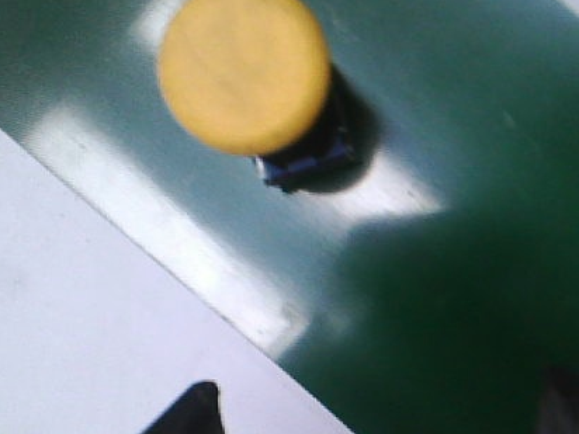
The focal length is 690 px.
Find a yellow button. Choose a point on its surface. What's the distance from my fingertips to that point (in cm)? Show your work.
Where the fingertips would meet: at (391, 429), depth ≈ 11.7 cm
Yellow button: at (245, 62), depth ≈ 14.5 cm
Ahead = object depth - fingertip depth = 14.5 - 11.7 = 2.8 cm
Right of the fingertips ≈ -3.0 cm
Down from the fingertips ≈ -6.9 cm
Total distance = sqrt(ahead^2 + right^2 + down^2) = sqrt(2.8^2 + (-3.0)^2 + (-6.9)^2) = 8.0 cm
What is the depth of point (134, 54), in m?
0.228
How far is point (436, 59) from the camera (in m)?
0.222
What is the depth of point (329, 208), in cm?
22.4
